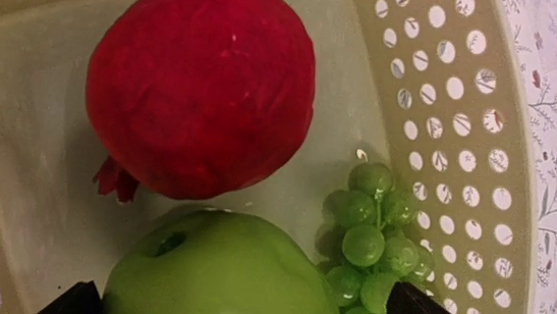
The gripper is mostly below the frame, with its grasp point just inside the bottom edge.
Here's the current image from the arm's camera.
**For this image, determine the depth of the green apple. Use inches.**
3 inches.

